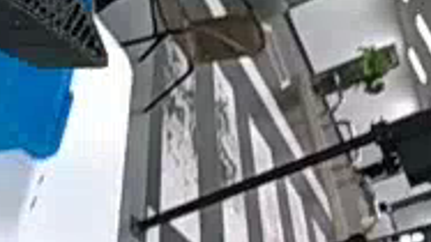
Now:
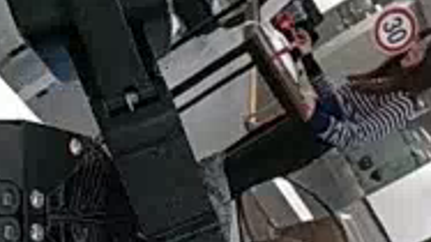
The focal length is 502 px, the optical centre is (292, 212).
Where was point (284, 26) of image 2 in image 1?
out of view
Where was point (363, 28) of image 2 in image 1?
out of view
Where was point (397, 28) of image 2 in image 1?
out of view
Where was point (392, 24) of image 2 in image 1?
out of view
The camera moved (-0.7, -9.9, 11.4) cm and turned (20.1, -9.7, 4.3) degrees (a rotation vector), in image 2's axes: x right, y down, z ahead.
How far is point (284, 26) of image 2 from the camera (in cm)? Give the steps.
In image 1: out of view, so can't triangulate
Depth by eye: about 212.7 cm
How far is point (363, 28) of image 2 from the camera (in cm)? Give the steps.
In image 1: out of view, so can't triangulate
Depth by eye: about 754.4 cm
